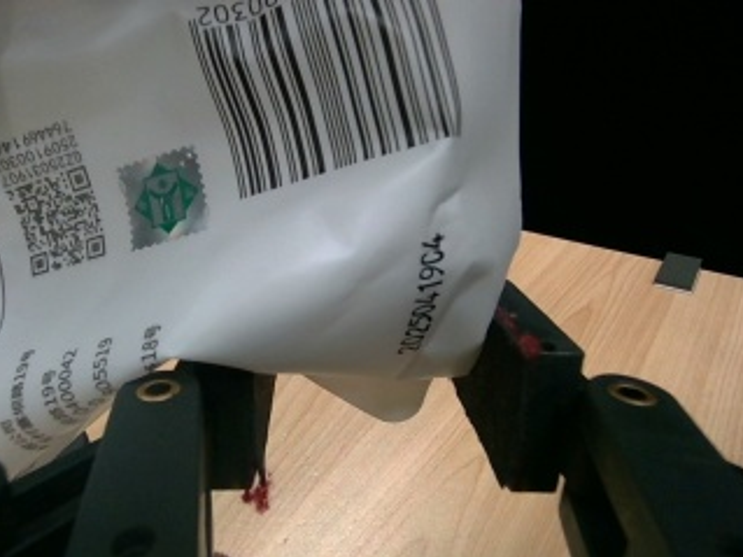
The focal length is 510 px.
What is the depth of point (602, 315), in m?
0.295
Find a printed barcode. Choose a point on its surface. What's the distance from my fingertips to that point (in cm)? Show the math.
Where the fingertips would meet: at (357, 313), depth ≈ 11.4 cm
Printed barcode: at (329, 73), depth ≈ 5.9 cm
Ahead = object depth − fingertip depth = 5.9 − 11.4 = -5.5 cm
Right of the fingertips ≈ -0.8 cm
Down from the fingertips ≈ -3.2 cm
Distance = √(ahead² + right² + down²) = √((-5.5)² + (-0.8)² + (-3.2)²) = 6.4 cm
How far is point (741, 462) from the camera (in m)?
0.208
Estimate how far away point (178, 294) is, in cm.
6.8
